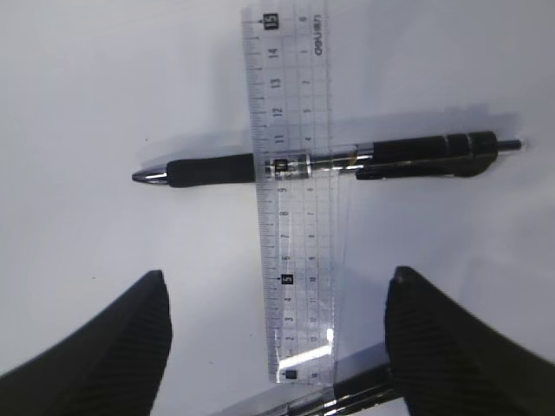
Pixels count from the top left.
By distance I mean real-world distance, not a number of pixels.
the point at (397,204) → the point at (221,163) length: 0.072 m
depth of the point at (247,33): 0.147 m
depth of the point at (153,237): 0.188 m
farther-by the point at (67,298) vs the point at (221,163): 0.037 m
the point at (397,204) distance from viewpoint: 0.170 m
lens-to-point at (473,124) distance: 0.157 m
